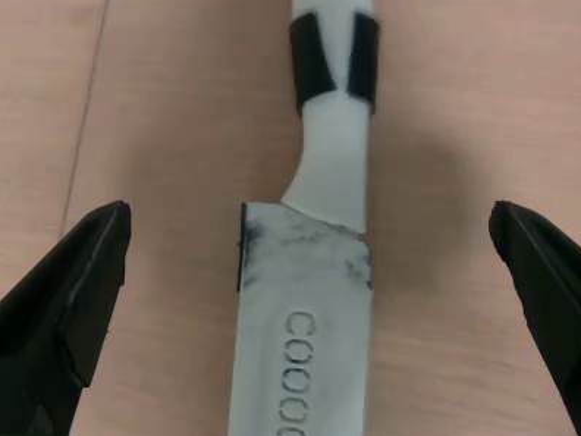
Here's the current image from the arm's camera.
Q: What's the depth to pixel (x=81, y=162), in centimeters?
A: roughly 19.1 centimeters
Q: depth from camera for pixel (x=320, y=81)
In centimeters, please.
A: roughly 16.6 centimeters
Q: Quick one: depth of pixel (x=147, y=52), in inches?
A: roughly 8.0 inches
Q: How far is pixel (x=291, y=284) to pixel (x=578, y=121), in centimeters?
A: roughly 13.8 centimeters
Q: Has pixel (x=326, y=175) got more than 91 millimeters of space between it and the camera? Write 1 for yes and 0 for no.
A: 1
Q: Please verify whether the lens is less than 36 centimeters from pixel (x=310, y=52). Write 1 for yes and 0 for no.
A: 1
